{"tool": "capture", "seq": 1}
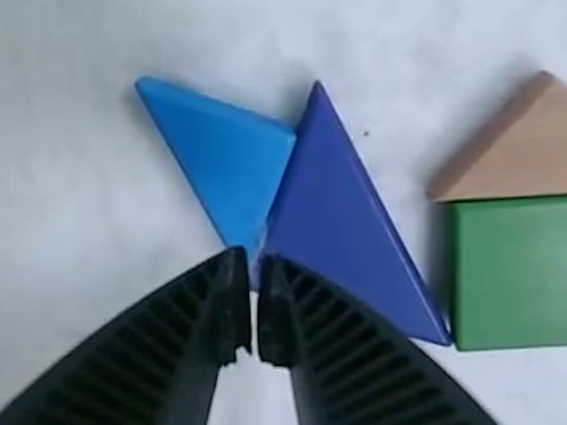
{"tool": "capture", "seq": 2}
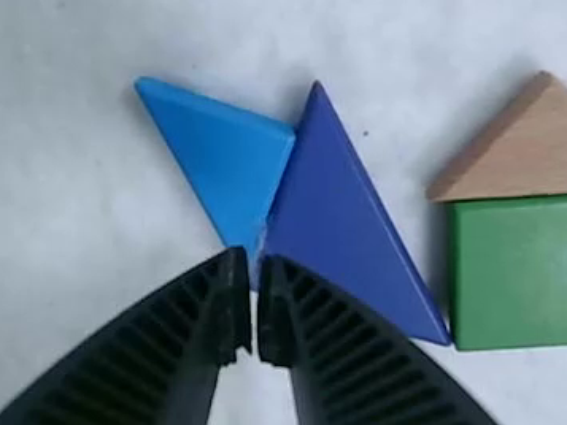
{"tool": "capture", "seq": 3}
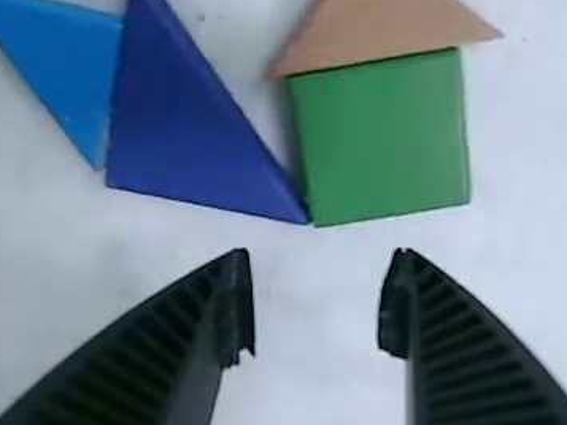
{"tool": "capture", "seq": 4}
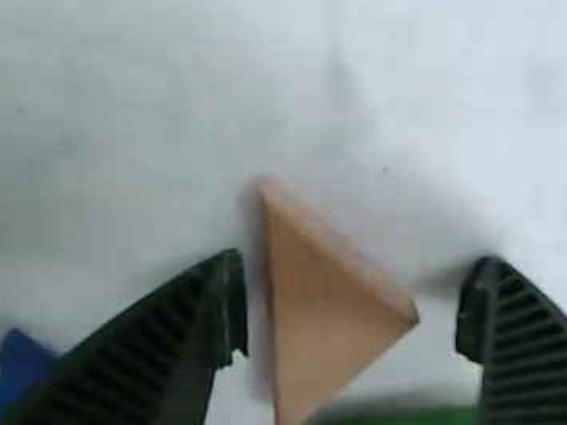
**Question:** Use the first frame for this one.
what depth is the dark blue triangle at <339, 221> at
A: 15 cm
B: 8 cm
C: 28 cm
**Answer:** A

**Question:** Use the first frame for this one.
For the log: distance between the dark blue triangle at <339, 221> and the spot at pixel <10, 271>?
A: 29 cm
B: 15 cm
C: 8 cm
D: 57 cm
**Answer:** C

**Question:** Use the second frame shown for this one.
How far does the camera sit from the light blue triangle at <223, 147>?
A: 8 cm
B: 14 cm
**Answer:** B

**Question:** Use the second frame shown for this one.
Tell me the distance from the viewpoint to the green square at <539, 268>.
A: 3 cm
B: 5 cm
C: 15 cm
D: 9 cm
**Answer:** C

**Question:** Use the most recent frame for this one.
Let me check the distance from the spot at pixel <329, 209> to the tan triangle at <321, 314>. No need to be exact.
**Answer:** 2 cm

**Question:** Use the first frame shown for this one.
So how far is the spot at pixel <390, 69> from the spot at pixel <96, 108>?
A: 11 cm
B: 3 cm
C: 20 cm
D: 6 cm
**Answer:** D

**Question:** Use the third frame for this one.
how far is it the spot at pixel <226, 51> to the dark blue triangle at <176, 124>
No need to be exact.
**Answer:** 2 cm

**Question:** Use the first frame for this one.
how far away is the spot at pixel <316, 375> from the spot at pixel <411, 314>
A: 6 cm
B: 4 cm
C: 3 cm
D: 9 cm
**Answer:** A

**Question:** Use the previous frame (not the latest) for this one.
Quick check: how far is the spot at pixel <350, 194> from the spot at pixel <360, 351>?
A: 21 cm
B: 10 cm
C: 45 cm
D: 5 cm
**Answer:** D

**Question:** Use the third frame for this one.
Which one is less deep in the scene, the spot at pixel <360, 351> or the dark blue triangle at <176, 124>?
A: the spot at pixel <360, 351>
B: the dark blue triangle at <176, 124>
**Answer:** B

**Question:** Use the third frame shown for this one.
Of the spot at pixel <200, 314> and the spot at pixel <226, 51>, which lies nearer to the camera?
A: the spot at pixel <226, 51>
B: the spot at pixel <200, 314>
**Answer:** B

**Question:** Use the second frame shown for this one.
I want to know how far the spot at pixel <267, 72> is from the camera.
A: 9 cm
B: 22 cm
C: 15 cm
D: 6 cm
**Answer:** C

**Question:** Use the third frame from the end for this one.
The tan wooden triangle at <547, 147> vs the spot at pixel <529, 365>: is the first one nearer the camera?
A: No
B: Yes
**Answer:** B

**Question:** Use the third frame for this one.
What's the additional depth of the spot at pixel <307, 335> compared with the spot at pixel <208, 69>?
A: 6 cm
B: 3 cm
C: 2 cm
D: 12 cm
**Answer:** B

